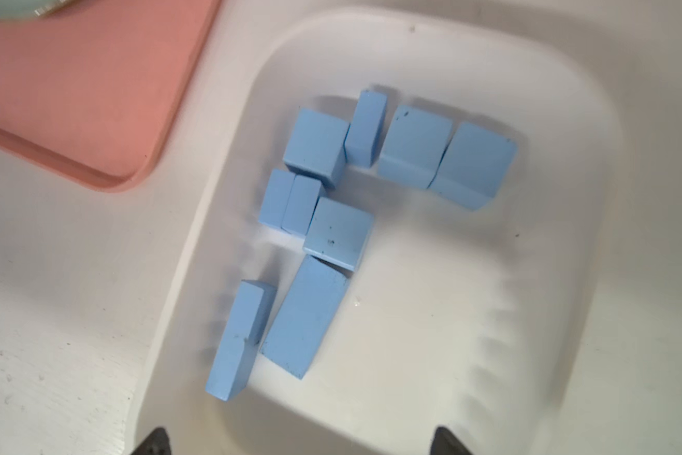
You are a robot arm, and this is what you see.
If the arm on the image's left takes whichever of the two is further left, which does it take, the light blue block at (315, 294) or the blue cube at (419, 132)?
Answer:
the light blue block
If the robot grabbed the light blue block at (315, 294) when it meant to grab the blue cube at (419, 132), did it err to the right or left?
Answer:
left
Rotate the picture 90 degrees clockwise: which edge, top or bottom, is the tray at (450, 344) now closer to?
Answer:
bottom
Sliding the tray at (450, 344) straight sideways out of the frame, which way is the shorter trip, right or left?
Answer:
right
